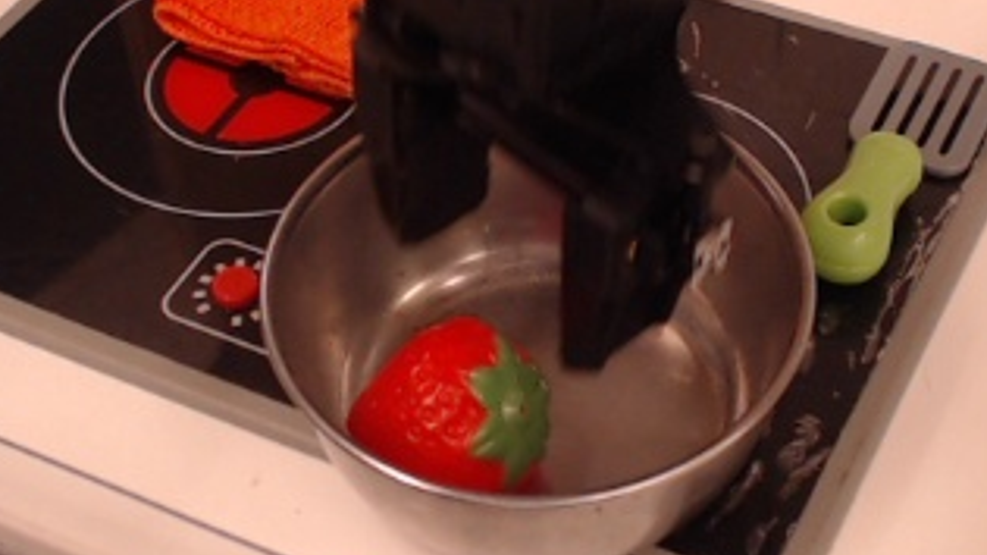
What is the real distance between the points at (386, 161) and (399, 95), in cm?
2.0
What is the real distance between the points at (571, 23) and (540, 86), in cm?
1.3
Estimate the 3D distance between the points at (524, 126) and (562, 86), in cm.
2.2
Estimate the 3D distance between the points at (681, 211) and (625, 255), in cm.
1.4
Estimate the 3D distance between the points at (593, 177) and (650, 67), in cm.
2.4
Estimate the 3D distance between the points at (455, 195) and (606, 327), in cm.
6.6
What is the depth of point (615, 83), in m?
0.361
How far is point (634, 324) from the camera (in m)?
0.396
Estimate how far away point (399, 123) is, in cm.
39.9
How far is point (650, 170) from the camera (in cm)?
35.9
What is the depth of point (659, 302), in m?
0.397
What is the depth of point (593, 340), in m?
0.380
